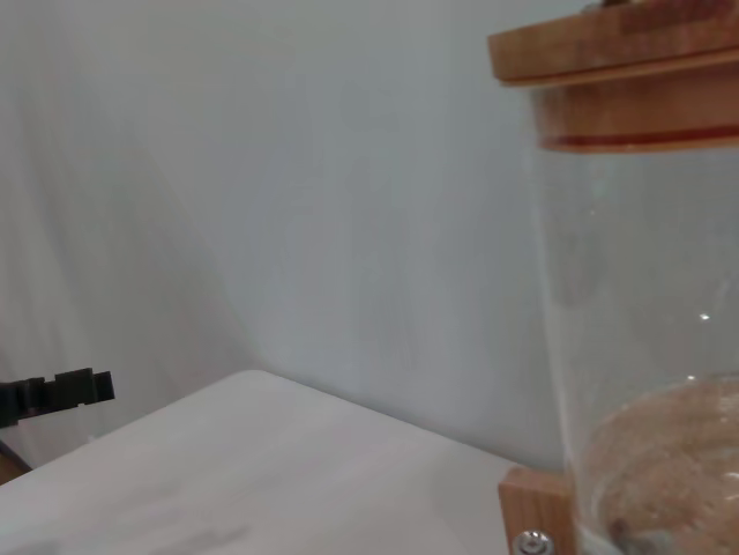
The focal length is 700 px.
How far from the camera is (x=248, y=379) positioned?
806mm

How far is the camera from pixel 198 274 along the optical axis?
2.772 feet

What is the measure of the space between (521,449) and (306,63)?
1.177 ft

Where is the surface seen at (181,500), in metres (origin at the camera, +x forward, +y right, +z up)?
(0.599, -0.166, -0.188)

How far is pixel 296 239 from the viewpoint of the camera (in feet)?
2.224

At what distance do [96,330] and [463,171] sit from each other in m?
0.857

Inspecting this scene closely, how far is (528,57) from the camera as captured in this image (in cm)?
17.5

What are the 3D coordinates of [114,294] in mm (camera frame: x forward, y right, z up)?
(1049, -391, -22)

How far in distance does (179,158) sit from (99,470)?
13.18 inches

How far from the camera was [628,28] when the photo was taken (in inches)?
5.94

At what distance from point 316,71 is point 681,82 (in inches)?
17.77

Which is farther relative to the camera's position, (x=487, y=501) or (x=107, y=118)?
(x=107, y=118)

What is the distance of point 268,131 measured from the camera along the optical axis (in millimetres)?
646

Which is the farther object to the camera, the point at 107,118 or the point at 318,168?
the point at 107,118

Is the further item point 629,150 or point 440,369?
point 440,369

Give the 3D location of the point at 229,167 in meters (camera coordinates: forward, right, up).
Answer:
(0.713, -0.151, 0.114)

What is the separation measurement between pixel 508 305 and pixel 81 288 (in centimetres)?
84.9

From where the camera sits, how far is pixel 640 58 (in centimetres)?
15.2

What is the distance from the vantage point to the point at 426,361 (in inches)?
23.83

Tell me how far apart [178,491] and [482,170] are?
0.379 m

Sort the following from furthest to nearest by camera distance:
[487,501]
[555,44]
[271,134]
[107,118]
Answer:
[107,118] → [271,134] → [487,501] → [555,44]

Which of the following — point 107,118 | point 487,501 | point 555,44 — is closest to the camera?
point 555,44

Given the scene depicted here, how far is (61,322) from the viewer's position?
126.7cm
